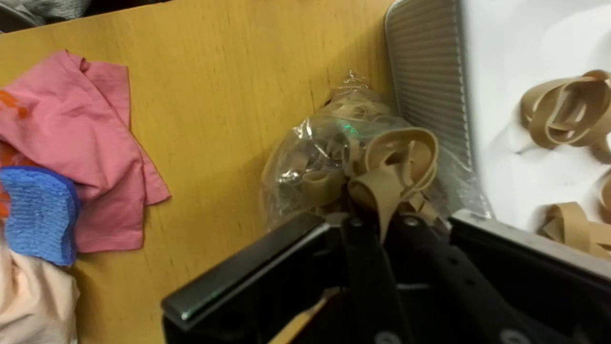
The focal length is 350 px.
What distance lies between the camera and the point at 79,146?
1.176 ft

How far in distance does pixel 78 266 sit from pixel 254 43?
0.35 metres

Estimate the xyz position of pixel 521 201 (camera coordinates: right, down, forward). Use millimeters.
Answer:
(148, 20, 239)

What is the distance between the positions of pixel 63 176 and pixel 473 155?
36.5 cm

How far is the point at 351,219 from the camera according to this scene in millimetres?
131

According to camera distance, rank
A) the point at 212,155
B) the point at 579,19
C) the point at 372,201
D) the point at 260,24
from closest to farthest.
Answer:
1. the point at 372,201
2. the point at 579,19
3. the point at 260,24
4. the point at 212,155

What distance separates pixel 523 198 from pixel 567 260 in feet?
0.52

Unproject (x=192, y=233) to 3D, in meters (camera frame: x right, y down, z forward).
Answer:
(-0.137, 0.075, 0.428)

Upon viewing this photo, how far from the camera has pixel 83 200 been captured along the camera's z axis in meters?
0.36

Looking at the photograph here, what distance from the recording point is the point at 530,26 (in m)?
0.21

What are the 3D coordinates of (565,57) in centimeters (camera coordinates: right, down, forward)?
(16.1, -7.0, 21.6)

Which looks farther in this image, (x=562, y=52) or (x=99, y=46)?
(x=99, y=46)

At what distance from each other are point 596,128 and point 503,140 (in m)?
0.05

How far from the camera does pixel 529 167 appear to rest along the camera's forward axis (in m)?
0.23

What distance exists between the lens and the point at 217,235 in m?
0.43

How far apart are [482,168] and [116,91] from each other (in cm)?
36.8

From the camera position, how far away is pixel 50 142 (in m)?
0.35

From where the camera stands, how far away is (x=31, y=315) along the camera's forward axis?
37.6 cm

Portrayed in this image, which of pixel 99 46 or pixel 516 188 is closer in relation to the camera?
pixel 516 188

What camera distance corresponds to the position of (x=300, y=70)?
0.37 metres

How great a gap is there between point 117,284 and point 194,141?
0.718 ft

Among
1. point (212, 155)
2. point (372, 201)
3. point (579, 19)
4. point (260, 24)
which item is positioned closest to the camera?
point (372, 201)

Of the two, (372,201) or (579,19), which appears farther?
(579,19)
